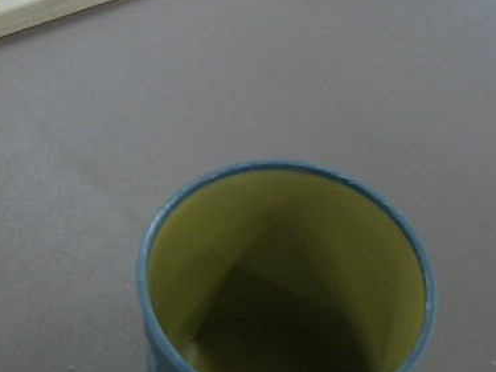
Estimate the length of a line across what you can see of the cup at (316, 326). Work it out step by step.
Physical span ≈ 7.3 cm
Endpoints: (146, 326), (431, 326)
Apparent span = 431 − 146 = 285 px
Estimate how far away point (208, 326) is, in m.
0.250
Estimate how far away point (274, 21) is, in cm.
43.0
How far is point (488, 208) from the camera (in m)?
0.331
